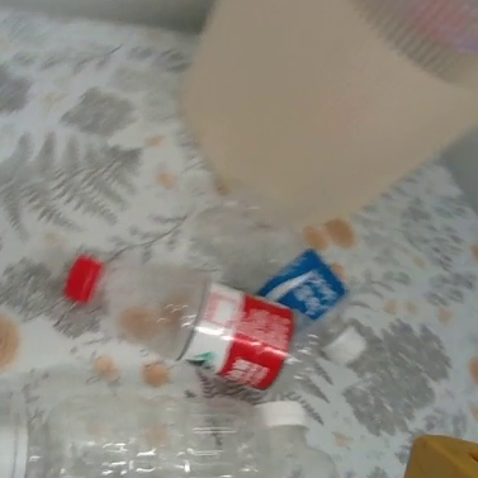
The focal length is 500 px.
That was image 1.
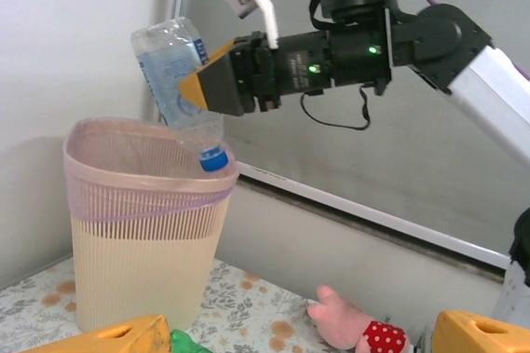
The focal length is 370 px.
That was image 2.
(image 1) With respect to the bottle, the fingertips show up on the right side of the frame.
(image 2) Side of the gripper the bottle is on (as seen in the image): left
